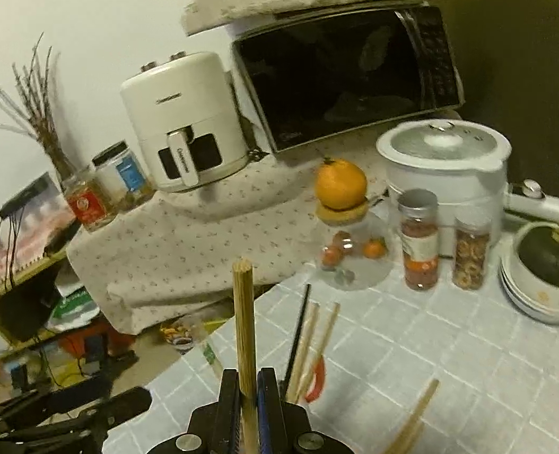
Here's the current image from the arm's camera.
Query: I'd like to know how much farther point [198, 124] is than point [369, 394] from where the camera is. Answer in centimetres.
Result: Around 29.0 cm.
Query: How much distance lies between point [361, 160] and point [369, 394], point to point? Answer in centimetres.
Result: Around 50.8 cm.
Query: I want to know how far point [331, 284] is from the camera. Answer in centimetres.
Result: Around 53.8 cm.
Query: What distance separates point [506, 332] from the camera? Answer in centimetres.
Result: Around 35.3 cm.
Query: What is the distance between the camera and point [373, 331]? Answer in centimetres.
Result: Around 43.2 cm.
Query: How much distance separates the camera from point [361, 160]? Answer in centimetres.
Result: Around 71.0 cm.
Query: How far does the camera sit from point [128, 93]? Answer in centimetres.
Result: Around 60.5 cm.
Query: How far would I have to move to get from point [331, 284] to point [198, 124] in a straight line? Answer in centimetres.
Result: Around 41.1 cm.
